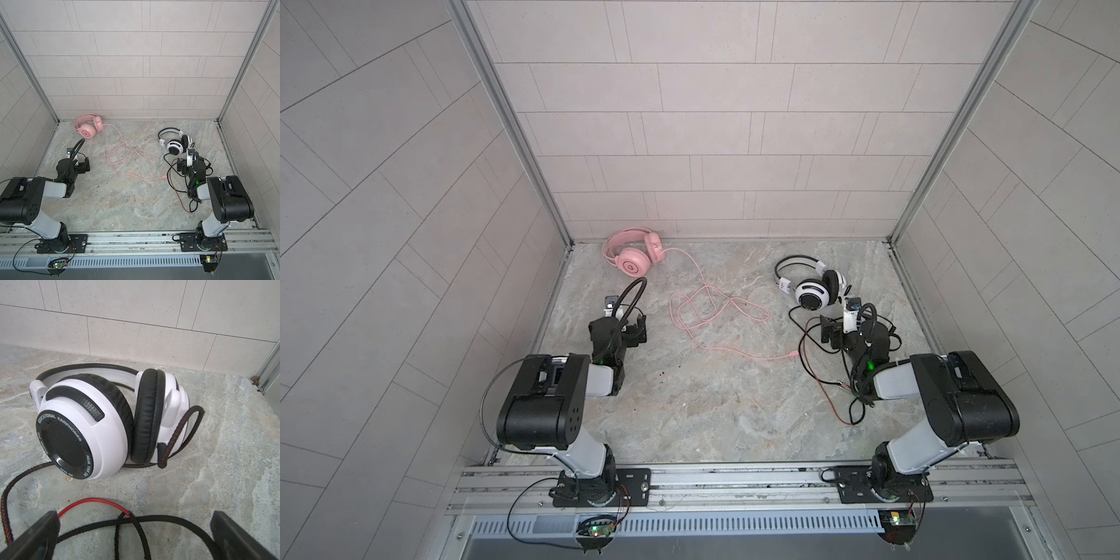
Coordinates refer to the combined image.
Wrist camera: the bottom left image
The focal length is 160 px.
**Question:** L/R offset to the white-and-black headphones @ (98, 425) from the tips? Use mm. Return JSON. Positive means right.
**Answer:** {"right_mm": -25}

**Question:** Determine the vertical component, in the gripper camera image, of the white-and-black headphones @ (98, 425)'s offset from the gripper's pointing line. Use mm. Return JSON. Count up as positive.
**Answer:** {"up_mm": 36}

**Question:** From the fingertips, how far forward (along the gripper axis) is the white-and-black headphones @ (98, 425)? Use mm. Return JSON.
**Answer:** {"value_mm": 50}

